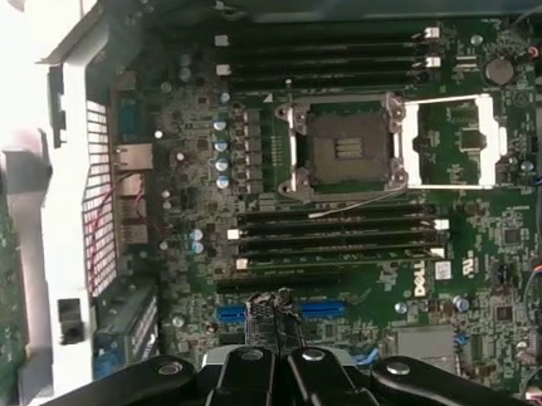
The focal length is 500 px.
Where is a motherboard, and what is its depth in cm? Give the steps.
Position in the image: (345, 164)
Edges: (118, 205), (533, 205)
Span in pixels = 533 - 118 = 415 px
Real span ≈ 30.3 cm
Distance from the camera = focal length × real span / span in pixels = 500 × 30.3 / 415 = 36.5 cm
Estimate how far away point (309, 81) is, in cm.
35.7
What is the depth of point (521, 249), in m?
0.368
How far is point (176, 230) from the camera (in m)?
0.357
